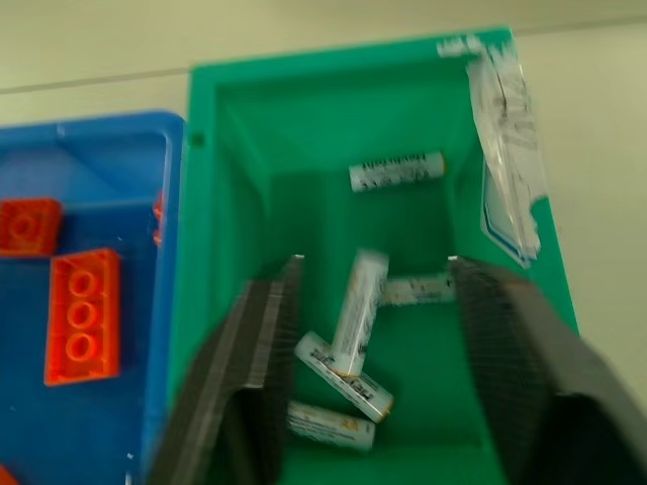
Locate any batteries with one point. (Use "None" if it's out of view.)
359,307
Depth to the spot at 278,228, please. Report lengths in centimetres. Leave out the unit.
21.6
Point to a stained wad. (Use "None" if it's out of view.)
None
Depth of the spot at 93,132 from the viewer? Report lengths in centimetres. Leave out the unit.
17.0
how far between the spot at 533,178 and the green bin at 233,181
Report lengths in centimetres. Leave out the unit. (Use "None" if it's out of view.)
11.5
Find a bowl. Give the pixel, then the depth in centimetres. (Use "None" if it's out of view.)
None
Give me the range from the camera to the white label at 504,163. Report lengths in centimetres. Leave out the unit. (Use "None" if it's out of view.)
13.3
